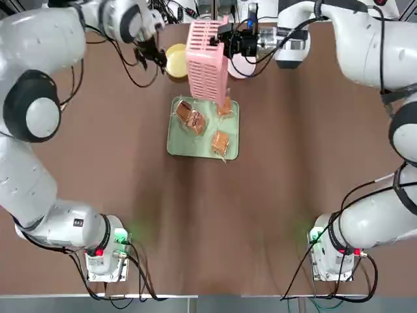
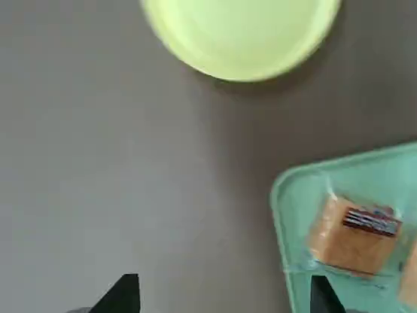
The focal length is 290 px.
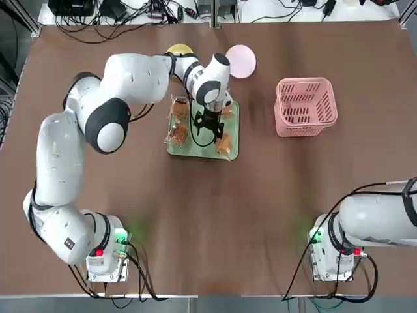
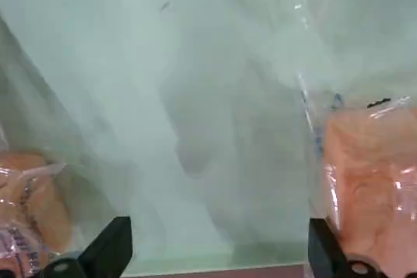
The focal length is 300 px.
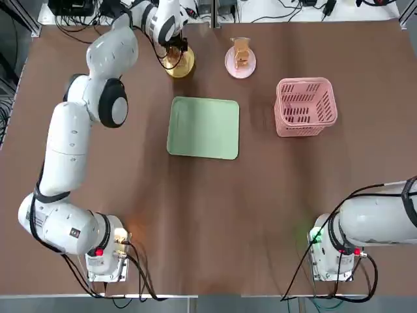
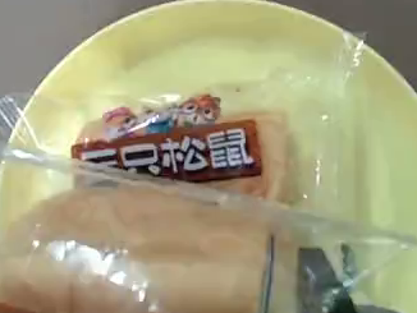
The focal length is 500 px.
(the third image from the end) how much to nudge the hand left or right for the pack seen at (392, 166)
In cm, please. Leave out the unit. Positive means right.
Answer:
7.9
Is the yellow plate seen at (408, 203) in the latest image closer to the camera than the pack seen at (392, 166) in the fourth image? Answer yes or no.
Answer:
no
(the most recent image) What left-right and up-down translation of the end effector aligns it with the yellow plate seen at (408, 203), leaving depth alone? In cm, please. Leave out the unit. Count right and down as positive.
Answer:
[9.7, -0.3]
